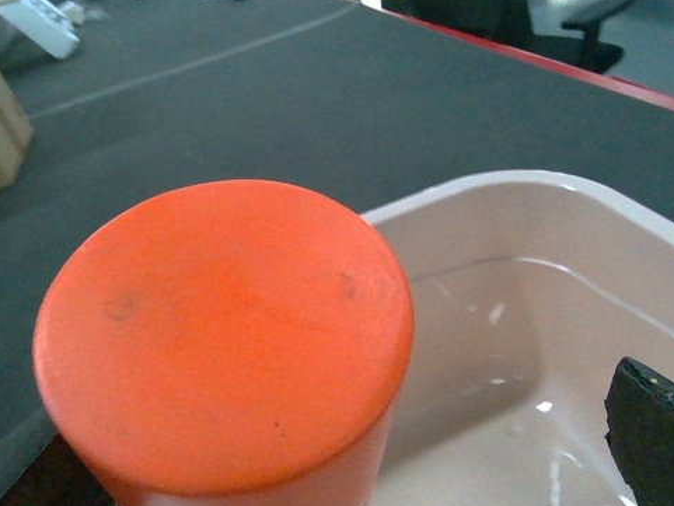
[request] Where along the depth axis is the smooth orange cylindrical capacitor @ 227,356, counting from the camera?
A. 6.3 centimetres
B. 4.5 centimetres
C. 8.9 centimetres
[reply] A.
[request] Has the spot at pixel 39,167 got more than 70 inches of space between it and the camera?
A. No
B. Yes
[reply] A.
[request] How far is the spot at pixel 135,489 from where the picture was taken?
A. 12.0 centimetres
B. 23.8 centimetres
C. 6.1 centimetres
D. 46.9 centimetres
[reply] C.
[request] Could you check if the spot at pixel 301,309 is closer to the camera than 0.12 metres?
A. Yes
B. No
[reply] A.
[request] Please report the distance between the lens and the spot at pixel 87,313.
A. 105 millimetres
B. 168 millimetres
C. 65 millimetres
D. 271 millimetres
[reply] C.
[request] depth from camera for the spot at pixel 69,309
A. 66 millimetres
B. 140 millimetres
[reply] A.
